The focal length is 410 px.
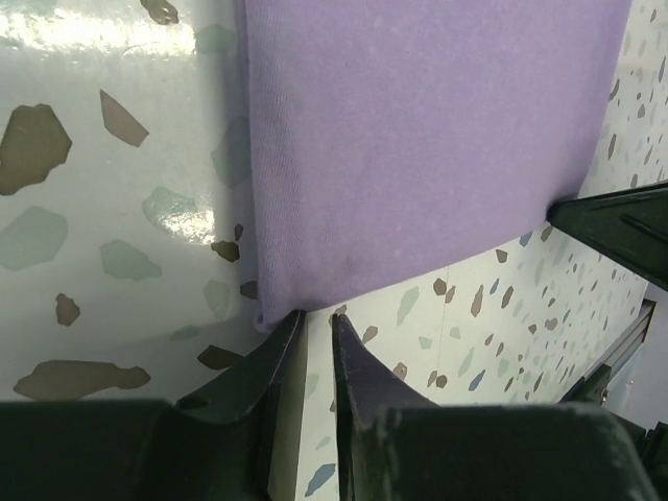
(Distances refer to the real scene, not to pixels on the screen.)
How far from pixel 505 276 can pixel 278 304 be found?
0.176 m

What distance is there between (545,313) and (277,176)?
286 mm

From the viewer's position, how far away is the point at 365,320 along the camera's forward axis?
0.179 metres

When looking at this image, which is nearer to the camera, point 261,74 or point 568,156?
point 261,74

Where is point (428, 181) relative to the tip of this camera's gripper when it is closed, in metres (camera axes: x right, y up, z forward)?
(0.044, 0.054, 0.020)

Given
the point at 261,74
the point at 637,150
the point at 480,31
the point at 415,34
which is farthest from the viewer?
the point at 637,150

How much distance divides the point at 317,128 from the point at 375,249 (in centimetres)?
5.4

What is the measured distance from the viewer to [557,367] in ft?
1.306

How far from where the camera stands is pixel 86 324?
104 millimetres

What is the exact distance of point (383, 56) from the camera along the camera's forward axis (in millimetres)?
135

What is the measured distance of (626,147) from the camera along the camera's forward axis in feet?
1.149

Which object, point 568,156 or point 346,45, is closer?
point 346,45

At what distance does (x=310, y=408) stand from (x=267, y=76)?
128mm

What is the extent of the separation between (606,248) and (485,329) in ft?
0.280

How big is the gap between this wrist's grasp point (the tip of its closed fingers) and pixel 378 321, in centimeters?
4.5

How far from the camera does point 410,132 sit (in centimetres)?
15.3

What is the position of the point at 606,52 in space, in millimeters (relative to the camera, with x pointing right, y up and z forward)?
(169, 128, 255)

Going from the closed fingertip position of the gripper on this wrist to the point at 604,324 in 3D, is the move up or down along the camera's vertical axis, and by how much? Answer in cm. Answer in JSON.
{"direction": "down", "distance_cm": 5.9}

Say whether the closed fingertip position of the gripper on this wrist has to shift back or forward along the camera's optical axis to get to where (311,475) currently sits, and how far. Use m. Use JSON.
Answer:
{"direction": "forward", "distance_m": 0.036}

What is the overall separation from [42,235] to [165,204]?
2.8cm

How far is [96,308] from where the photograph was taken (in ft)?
0.342

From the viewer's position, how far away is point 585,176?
288mm

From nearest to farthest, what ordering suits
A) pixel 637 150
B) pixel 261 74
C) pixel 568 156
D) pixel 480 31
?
pixel 261 74
pixel 480 31
pixel 568 156
pixel 637 150

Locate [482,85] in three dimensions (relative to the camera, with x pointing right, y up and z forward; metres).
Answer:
(0.062, 0.073, 0.176)

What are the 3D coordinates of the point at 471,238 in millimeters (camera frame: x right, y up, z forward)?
(66, 8, 205)

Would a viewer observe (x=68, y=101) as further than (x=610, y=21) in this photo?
No

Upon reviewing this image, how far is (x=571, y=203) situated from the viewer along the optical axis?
0.803ft
